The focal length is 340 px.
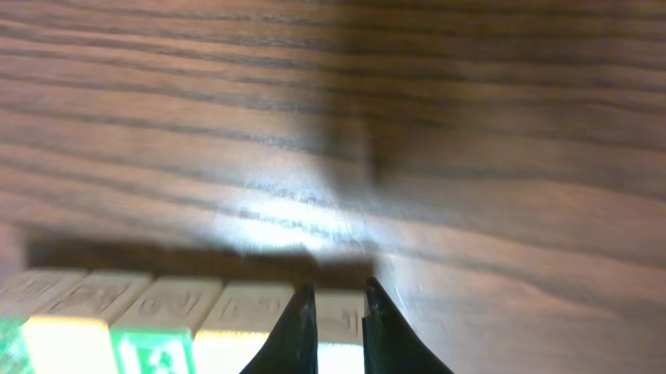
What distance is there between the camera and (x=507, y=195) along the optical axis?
0.118 m

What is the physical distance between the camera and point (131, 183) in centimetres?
13.0

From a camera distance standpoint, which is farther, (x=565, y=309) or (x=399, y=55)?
(x=565, y=309)

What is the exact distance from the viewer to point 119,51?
4.54 inches

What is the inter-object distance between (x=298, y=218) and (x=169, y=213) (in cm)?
5.1

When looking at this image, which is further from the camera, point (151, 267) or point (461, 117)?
point (151, 267)

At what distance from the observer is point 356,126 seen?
0.116m

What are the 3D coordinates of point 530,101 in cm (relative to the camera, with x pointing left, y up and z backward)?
(-6.5, 2.7, -10.9)

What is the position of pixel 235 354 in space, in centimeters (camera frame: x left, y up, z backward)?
(3.1, -5.6, -11.1)

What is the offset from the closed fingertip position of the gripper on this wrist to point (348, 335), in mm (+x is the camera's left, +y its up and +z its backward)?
(-6, -15, -17)

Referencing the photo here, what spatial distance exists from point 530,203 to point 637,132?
0.039 metres

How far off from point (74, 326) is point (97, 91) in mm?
82

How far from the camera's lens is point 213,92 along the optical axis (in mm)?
117

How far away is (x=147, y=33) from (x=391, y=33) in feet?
0.267

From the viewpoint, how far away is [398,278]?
13.2 cm

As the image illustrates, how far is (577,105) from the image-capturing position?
10.8cm

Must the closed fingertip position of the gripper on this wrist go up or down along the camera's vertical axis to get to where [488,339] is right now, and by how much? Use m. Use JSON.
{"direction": "down", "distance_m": 0.028}

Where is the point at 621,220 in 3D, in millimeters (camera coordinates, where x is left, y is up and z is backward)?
(-103, -12, -117)

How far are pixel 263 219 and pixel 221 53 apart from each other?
61mm

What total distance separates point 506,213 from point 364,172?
0.173 ft

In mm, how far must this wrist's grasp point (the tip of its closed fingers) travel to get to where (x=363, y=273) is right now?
40

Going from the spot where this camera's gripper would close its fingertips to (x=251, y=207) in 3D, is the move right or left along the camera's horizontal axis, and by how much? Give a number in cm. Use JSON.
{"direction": "left", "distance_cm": 3.0}

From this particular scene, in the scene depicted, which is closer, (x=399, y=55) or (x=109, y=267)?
(x=399, y=55)

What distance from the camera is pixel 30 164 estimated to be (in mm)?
131

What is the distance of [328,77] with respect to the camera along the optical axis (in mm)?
112
